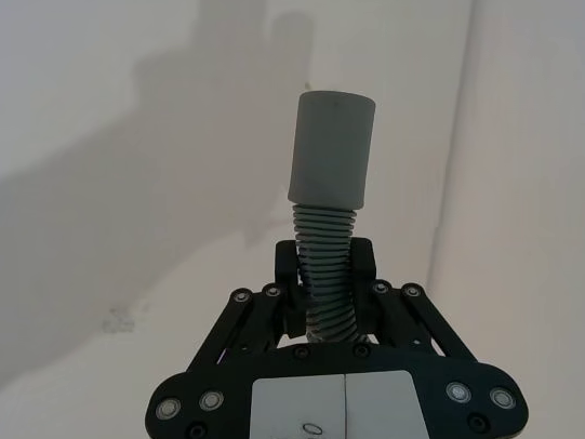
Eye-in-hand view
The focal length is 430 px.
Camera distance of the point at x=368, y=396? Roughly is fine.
0.10m or so.
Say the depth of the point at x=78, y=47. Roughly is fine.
0.20m.
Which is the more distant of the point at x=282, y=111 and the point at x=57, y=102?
The point at x=282, y=111.
